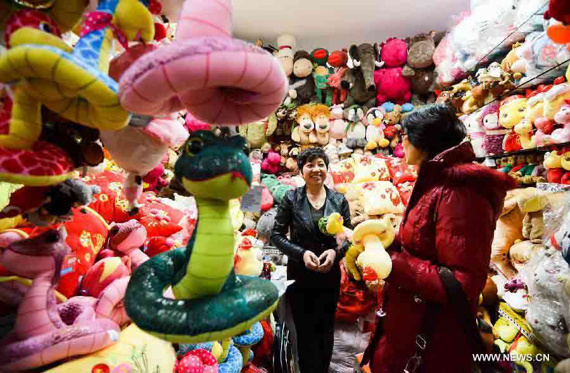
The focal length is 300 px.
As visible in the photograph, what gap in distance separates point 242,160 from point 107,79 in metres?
0.20

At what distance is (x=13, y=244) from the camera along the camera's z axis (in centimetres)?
52

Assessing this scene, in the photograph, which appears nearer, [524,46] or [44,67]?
[44,67]

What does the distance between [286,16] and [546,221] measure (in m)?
2.75

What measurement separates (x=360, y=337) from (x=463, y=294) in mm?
1484

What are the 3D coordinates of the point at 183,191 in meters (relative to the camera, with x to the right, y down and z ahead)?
(-0.20, 0.01, 0.60)

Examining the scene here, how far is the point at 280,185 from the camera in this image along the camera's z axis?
2.83 m

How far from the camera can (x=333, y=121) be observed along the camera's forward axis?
3.42m

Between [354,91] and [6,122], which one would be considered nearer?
[6,122]

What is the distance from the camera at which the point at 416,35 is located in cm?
328

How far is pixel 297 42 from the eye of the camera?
364cm

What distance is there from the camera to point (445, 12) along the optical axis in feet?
9.84

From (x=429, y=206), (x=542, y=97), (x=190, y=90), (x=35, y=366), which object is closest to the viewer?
(x=190, y=90)

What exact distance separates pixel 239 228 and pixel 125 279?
2.23ft

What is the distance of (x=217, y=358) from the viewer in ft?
3.31

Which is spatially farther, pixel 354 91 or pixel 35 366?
pixel 354 91

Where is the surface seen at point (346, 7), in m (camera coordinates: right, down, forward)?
(0.58, -1.67, 2.84)

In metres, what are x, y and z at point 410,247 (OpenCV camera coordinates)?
(0.42, 0.21, 1.03)

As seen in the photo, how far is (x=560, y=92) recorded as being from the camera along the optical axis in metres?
1.35

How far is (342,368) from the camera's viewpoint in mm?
1995

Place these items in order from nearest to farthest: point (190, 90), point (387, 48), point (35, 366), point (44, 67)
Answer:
point (44, 67), point (190, 90), point (35, 366), point (387, 48)

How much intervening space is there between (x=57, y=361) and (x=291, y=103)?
319 cm

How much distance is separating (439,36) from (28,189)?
3.71 metres
